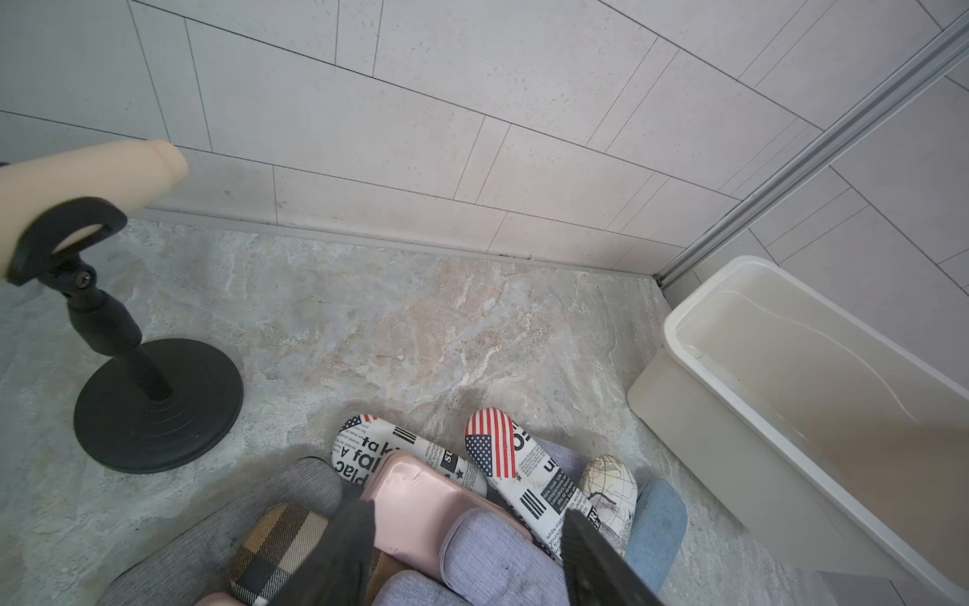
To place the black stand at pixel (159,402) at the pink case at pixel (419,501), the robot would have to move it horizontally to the right in the image.
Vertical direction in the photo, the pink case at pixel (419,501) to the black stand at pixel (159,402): up.
